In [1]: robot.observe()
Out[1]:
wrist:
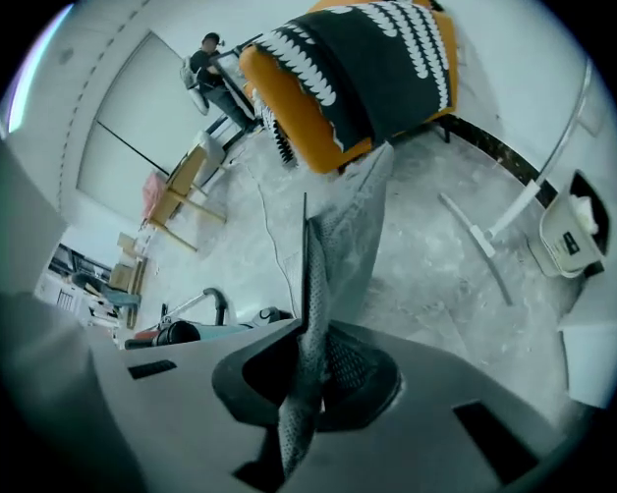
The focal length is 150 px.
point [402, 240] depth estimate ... 0.42 meters
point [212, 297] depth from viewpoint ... 0.73 meters
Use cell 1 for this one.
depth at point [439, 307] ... 0.30 meters
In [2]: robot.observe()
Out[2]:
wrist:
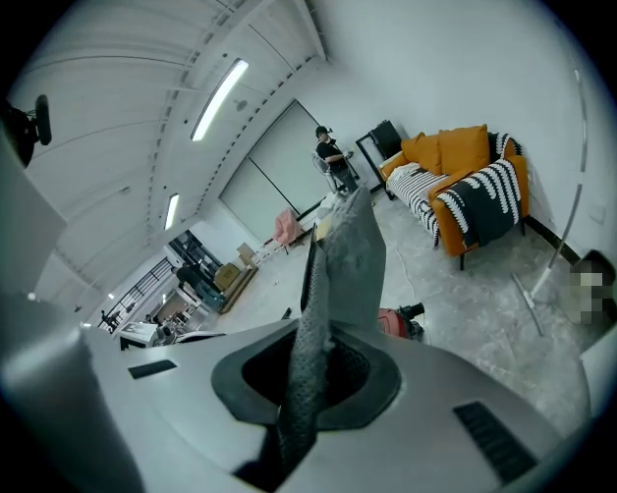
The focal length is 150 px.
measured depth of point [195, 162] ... 2.30 meters
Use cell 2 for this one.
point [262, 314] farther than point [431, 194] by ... 1.49 meters
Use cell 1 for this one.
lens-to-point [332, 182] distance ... 0.64 meters
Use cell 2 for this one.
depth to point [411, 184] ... 1.27 meters
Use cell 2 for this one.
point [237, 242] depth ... 4.77 meters
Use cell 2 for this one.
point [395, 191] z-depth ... 1.62 meters
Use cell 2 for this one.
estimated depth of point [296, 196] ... 3.64 meters
